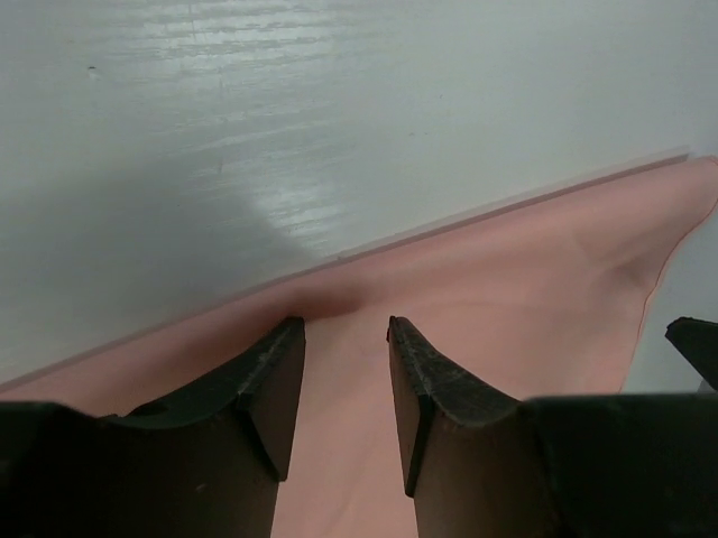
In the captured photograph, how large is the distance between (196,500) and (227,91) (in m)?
0.090

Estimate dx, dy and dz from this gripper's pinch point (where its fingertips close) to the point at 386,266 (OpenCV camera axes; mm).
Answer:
(14, -19, 6)

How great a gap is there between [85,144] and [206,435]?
0.241 ft

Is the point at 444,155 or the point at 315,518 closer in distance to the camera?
the point at 444,155

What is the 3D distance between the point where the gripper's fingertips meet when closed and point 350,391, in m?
0.039

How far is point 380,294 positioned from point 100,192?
0.093 m

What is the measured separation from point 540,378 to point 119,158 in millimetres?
257

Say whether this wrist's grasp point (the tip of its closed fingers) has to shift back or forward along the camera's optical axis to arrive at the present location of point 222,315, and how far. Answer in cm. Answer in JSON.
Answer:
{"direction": "back", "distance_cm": 1.9}

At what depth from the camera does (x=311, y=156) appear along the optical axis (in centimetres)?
12.8

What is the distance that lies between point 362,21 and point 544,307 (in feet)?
0.581

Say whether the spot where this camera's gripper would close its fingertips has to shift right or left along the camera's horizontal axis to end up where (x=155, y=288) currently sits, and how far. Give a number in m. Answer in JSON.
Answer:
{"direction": "left", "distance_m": 0.050}

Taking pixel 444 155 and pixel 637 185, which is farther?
pixel 637 185

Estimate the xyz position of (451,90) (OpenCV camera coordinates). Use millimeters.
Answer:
(30, -62, 146)

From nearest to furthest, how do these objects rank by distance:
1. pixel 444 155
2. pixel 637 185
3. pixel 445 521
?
pixel 445 521
pixel 444 155
pixel 637 185

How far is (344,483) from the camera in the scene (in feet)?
0.651

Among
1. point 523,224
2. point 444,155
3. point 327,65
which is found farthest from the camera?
point 523,224

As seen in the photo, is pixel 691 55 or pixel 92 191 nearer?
pixel 92 191

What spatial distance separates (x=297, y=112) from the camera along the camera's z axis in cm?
12.0

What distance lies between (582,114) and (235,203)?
15.8 cm

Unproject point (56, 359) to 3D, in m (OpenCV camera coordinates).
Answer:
(-0.078, 0.021, 0.111)

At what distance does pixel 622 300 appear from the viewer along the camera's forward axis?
29.5cm

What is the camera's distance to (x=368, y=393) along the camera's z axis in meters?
0.179

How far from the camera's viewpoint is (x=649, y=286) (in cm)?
31.4

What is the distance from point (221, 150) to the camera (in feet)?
0.370

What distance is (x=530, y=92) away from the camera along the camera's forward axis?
167mm

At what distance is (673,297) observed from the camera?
14.09 inches

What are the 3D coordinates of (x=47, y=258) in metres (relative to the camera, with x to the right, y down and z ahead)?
(-0.073, -0.004, 0.101)
